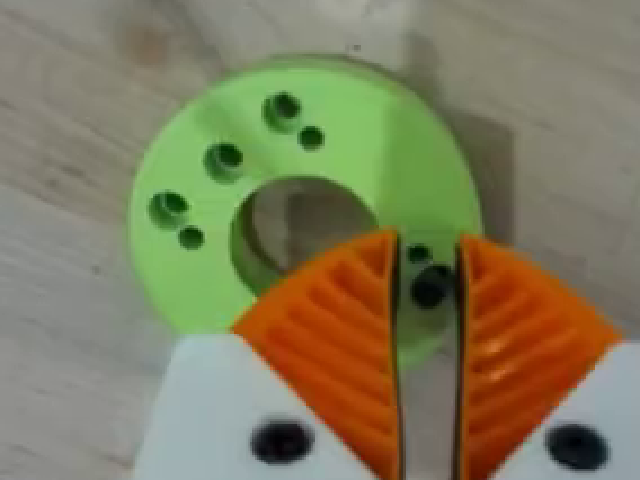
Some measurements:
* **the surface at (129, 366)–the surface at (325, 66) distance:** 11.2 centimetres
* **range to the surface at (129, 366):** 25.2 centimetres
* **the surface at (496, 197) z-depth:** 22.0 centimetres
